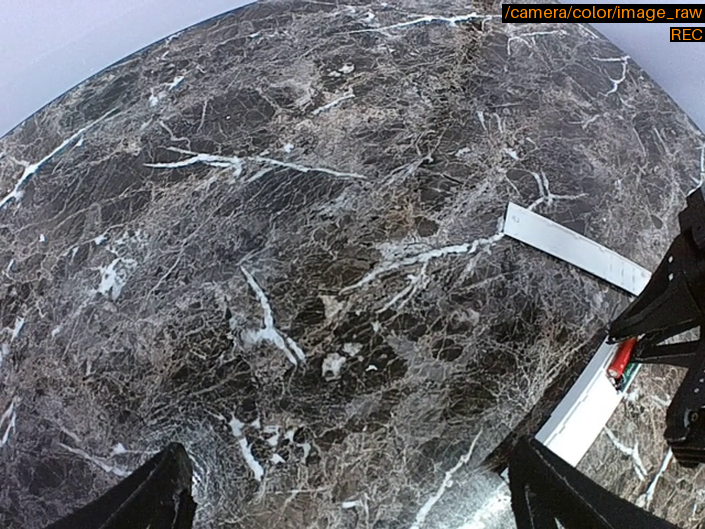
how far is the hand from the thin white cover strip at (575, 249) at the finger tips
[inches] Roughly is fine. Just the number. 10
